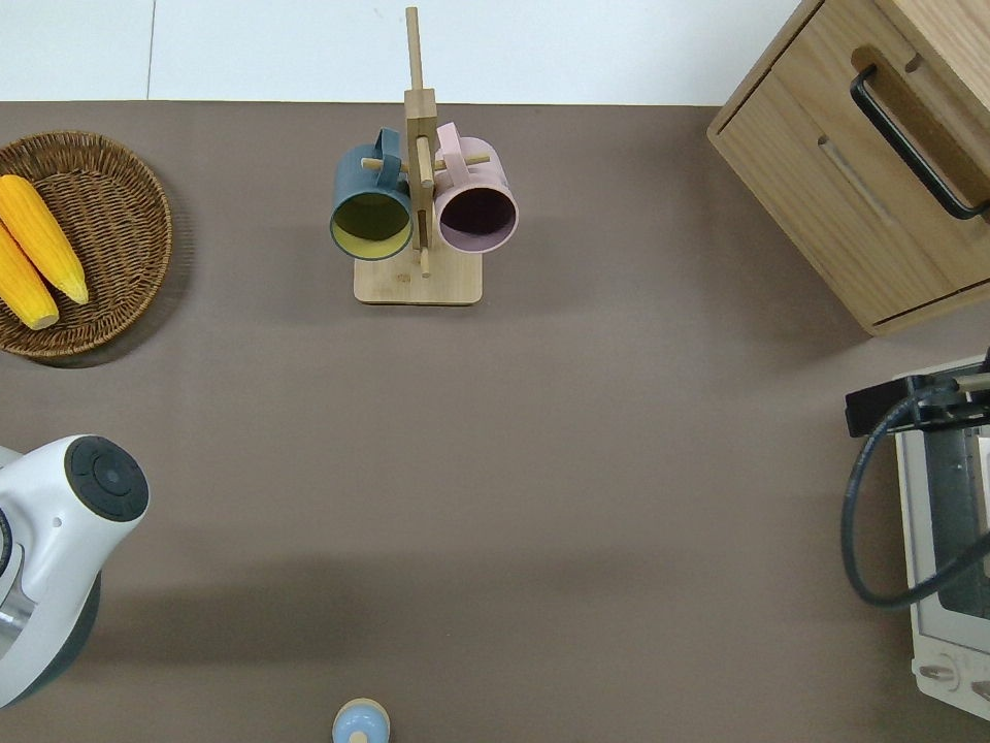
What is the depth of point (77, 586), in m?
0.47
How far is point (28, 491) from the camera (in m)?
0.48
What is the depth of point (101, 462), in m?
0.50
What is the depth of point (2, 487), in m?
0.49
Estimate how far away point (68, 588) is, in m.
0.46
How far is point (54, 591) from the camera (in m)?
0.45
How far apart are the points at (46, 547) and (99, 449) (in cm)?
7.3
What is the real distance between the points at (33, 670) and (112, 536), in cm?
9.0
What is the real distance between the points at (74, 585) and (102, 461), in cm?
8.3
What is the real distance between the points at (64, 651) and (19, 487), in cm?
11.2
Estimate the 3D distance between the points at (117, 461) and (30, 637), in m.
0.12
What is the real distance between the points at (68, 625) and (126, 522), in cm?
7.1
